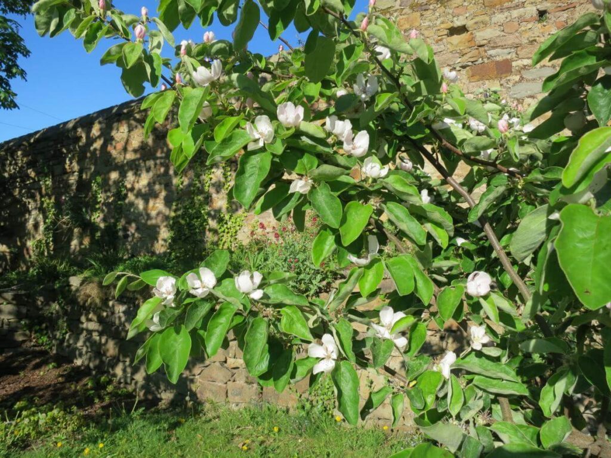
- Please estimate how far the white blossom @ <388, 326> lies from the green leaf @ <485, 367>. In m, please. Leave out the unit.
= 0.132
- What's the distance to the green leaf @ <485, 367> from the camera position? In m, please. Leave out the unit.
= 0.896
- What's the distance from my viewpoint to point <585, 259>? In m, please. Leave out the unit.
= 0.620
